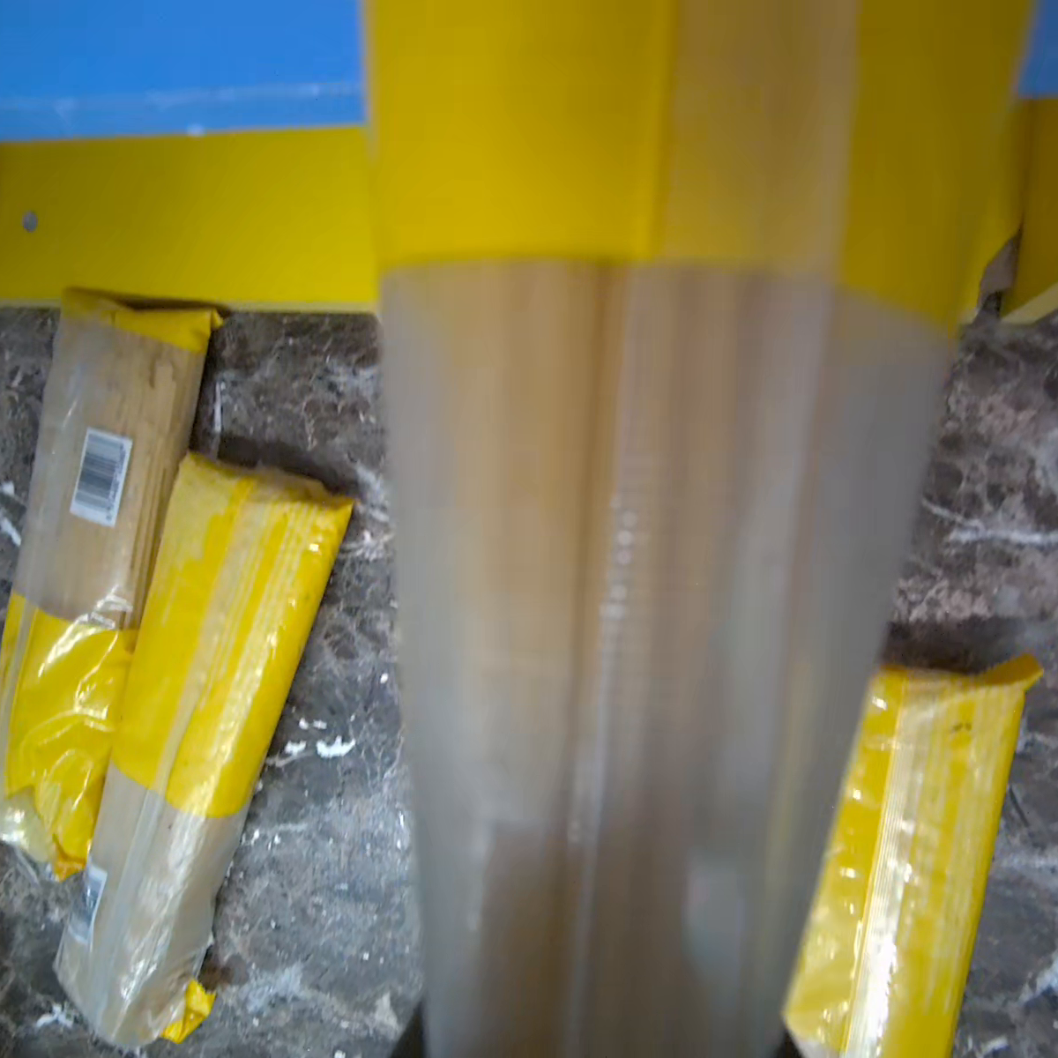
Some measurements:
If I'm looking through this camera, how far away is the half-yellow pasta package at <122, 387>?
Approximately 27.4 cm.
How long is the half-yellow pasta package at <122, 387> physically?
Approximately 25.3 cm.
